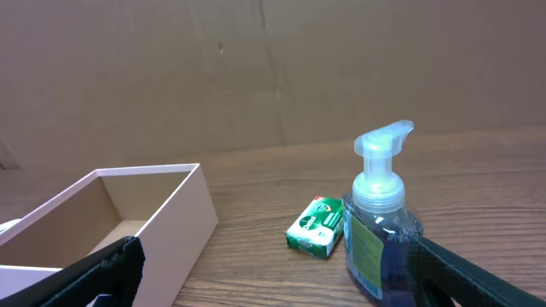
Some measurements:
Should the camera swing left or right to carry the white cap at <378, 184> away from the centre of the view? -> left
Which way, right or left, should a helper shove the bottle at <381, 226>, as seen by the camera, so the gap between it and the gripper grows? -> right
